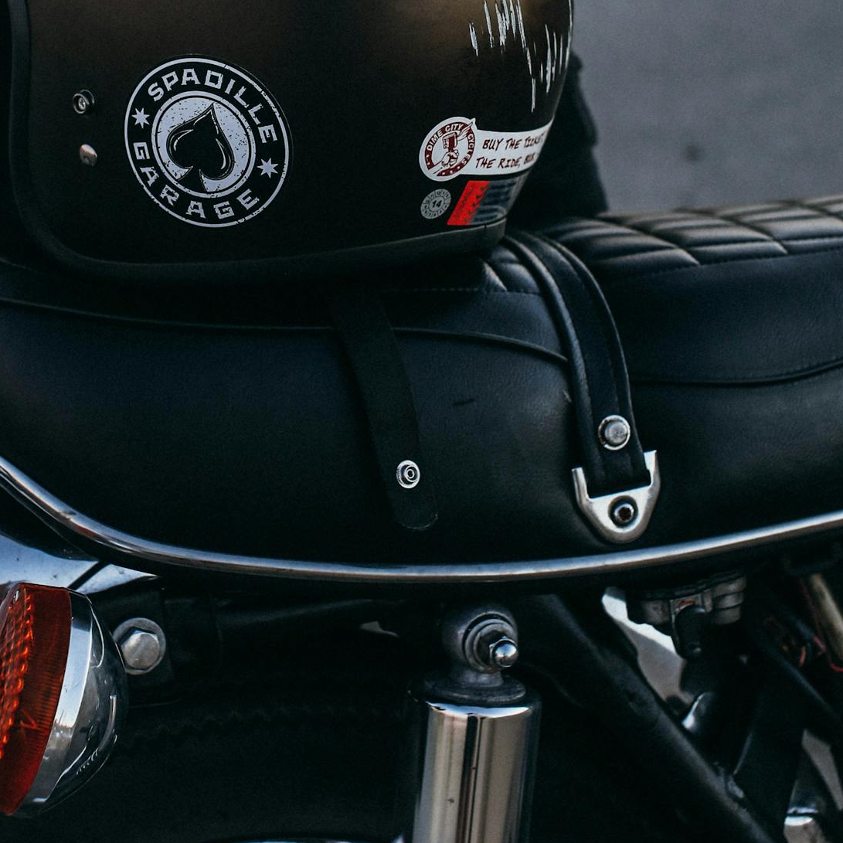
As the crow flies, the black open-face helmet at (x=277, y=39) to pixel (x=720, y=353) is 25 cm.
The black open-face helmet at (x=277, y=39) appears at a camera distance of 113 cm.
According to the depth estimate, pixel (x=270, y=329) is 112 cm from the camera.
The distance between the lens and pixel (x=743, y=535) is 113 cm.
